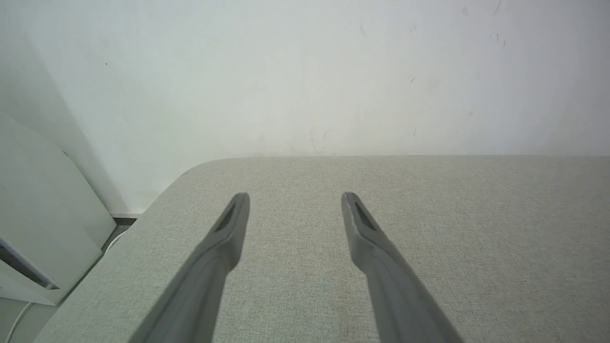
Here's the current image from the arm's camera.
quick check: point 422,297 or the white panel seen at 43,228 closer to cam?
Point 422,297, it seems.
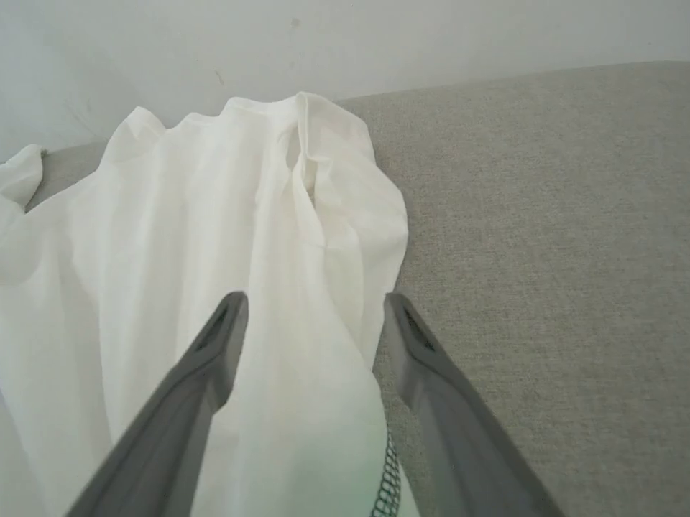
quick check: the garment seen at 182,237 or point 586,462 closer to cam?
Point 586,462, it seems.
